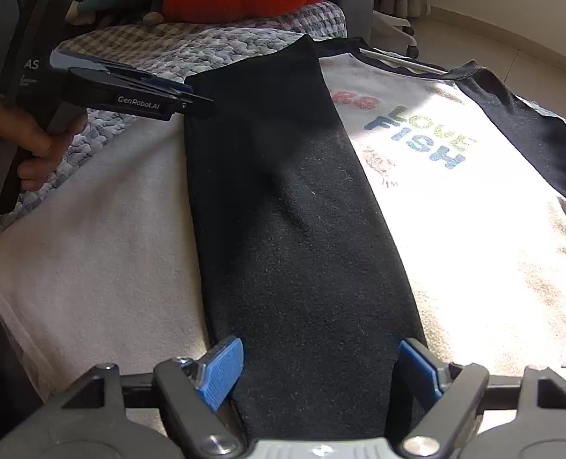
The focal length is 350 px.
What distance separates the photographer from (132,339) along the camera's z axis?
0.162m

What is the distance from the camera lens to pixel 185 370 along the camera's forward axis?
88 millimetres

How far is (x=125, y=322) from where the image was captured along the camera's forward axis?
0.169 metres

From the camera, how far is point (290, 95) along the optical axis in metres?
0.295

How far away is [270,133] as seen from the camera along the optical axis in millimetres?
251

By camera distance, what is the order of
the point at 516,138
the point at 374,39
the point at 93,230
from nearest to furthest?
the point at 93,230, the point at 516,138, the point at 374,39

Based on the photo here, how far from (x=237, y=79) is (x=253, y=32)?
0.174m

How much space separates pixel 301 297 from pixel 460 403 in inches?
4.26

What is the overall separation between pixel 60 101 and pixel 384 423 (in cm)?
27.1

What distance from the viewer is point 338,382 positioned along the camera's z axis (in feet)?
0.451

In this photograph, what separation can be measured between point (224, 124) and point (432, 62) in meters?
1.386

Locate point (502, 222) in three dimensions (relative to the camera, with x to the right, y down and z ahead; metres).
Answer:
(0.138, -0.007, 0.190)

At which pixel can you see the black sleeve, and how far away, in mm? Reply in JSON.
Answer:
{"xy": [298, 231], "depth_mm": 186}

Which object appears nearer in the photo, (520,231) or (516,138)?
(520,231)

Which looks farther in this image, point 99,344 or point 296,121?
point 296,121

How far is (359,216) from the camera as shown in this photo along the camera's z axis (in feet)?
0.626

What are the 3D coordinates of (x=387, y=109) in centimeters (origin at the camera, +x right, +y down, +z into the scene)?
(8.7, -10.5, 27.9)

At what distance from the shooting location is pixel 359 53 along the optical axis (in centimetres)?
36.4
